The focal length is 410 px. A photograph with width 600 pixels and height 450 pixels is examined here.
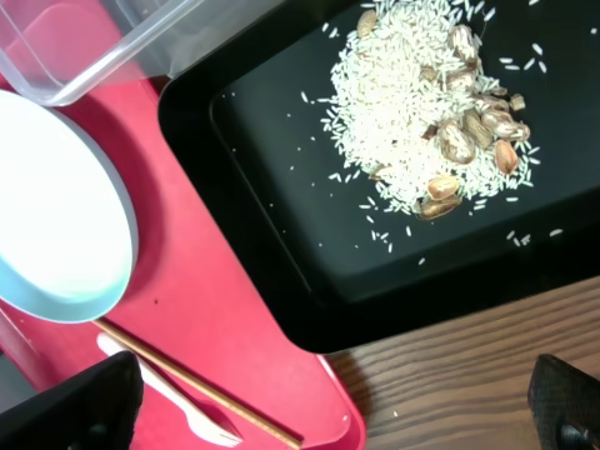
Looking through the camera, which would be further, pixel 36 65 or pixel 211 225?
pixel 211 225

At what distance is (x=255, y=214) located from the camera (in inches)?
10.72

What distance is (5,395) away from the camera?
0.41 m

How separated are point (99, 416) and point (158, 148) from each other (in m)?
0.23

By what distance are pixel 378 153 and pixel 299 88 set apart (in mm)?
60

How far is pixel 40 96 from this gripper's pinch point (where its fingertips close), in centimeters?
16.2

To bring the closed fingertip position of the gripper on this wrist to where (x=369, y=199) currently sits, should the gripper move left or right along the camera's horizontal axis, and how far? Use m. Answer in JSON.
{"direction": "right", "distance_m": 0.036}

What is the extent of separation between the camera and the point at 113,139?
293 millimetres

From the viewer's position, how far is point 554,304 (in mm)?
241

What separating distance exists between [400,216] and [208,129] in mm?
133

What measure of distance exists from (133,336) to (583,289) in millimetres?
347

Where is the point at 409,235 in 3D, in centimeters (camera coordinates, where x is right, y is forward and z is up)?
(6.9, 25.2, -0.7)

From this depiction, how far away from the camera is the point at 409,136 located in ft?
0.73

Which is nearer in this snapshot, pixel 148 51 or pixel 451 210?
pixel 148 51

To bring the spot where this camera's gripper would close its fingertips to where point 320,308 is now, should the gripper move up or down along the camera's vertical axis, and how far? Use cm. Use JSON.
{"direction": "down", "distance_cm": 2.5}

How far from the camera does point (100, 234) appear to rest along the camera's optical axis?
32.4 cm

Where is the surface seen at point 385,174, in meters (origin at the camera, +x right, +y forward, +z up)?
(0.052, 0.239, 0.030)

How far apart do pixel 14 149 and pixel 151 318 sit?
16.3cm

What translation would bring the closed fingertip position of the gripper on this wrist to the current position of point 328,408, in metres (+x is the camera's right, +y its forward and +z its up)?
(0.015, 0.234, -0.114)

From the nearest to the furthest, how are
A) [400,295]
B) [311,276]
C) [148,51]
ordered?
[148,51], [400,295], [311,276]

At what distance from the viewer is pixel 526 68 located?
0.20m

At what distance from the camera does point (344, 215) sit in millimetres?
261

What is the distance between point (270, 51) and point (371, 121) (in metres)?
0.07

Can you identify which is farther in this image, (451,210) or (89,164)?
(89,164)

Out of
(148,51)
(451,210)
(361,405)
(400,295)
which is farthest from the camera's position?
(361,405)

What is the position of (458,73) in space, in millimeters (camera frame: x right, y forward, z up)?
(82, 204, 79)

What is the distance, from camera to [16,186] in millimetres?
332
